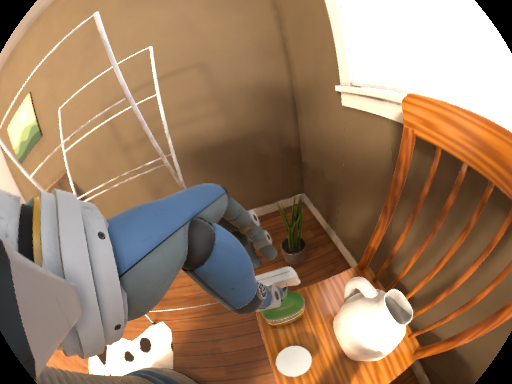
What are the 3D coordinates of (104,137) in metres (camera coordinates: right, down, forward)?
(-0.988, -0.355, 0.803)

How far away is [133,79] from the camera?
0.692 meters

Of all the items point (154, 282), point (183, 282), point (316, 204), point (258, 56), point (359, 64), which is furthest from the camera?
point (316, 204)

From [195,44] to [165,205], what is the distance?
3.463 ft

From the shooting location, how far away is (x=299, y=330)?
0.357m

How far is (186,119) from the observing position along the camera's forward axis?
0.921 metres

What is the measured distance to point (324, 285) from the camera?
17.72 inches

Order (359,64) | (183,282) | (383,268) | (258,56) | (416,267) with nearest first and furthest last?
(383,268) → (416,267) → (359,64) → (258,56) → (183,282)

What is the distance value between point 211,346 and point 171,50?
5.339 feet

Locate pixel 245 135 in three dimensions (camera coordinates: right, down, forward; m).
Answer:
(-0.066, -0.356, 1.066)

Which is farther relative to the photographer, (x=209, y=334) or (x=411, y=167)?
(x=209, y=334)

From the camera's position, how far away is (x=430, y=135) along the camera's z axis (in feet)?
0.641

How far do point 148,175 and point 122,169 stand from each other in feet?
0.677

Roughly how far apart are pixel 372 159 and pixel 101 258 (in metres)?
0.727

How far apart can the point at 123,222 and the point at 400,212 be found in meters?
0.699

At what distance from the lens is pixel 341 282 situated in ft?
1.447

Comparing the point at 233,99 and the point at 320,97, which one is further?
the point at 233,99

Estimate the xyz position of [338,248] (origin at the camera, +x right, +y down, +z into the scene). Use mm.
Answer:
(537, 368, 1016)

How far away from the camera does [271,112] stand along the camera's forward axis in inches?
40.22

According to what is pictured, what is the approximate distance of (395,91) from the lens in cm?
33.3

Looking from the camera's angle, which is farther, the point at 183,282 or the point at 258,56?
the point at 183,282

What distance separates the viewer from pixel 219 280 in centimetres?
11.0

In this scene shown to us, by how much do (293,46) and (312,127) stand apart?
1.641 ft
